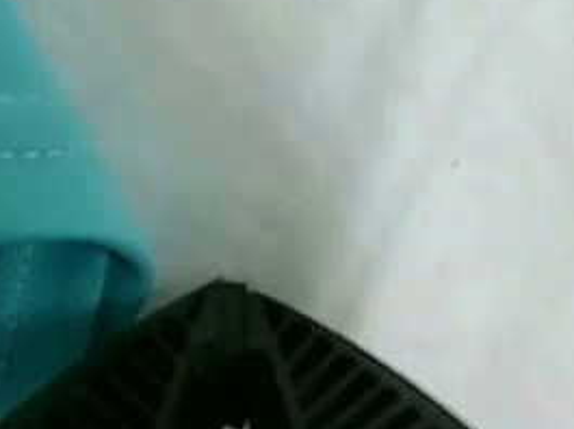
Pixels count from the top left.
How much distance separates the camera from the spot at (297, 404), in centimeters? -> 10.6
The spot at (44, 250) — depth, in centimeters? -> 12.7
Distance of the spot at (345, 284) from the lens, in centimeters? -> 13.6
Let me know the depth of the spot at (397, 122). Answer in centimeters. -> 13.1
